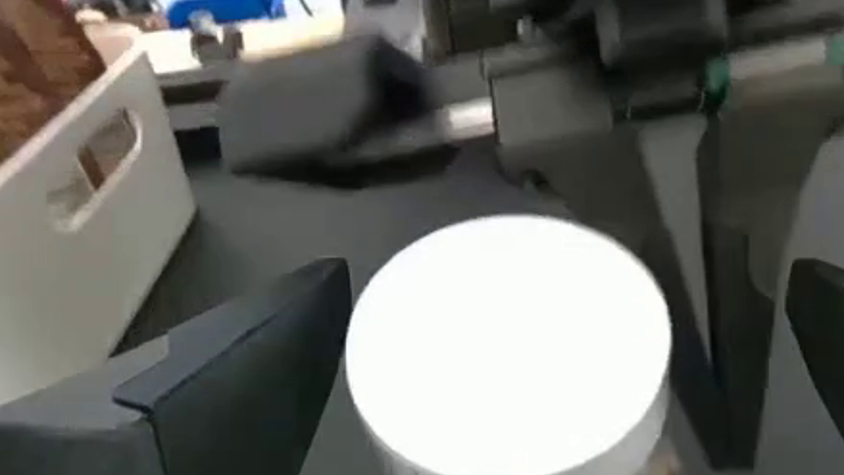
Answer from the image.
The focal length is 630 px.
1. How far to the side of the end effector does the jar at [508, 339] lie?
That's 1.1 cm to the left.
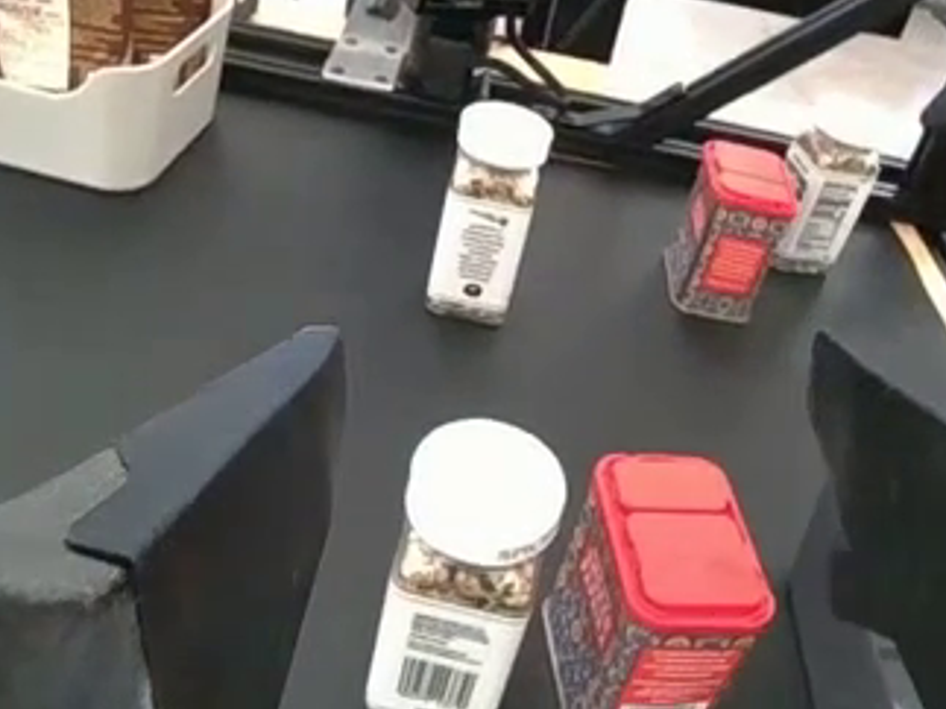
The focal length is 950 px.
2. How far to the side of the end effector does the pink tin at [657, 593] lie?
That's 3.9 cm to the right.
